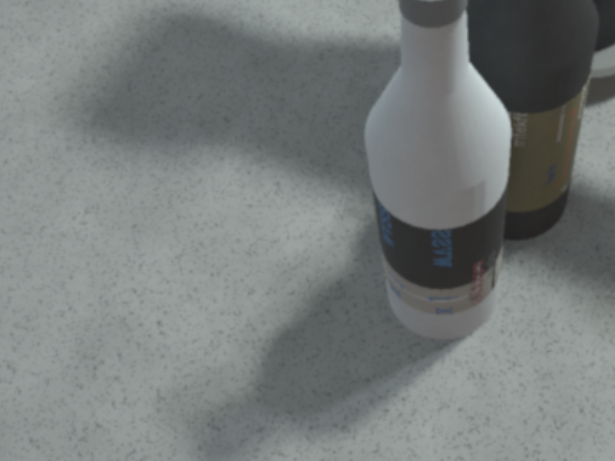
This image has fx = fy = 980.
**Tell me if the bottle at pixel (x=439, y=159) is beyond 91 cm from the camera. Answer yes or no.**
No.

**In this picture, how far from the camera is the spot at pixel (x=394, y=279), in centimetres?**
Around 60.4 cm.

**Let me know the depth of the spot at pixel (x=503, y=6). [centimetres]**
Around 50.0 cm.

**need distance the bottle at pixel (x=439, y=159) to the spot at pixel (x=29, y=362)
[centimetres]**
Around 34.8 cm.

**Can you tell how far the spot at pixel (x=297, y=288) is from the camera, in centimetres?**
Around 68.1 cm.

